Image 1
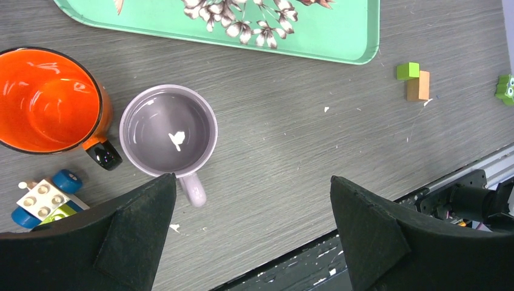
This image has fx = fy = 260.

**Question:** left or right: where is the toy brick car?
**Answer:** Left

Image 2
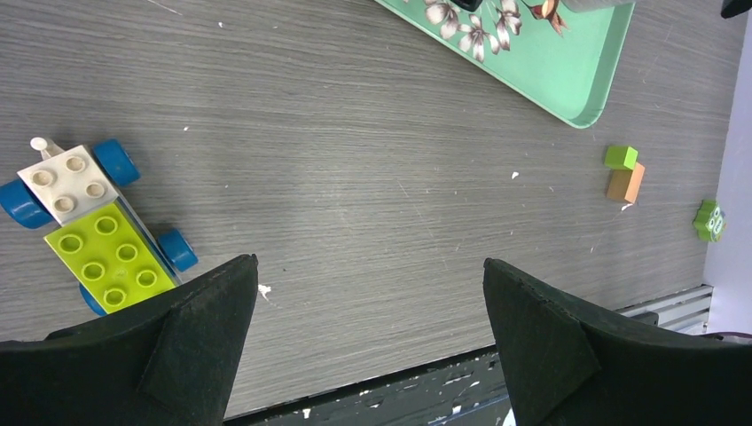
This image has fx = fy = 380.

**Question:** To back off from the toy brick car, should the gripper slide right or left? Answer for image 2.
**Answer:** Right

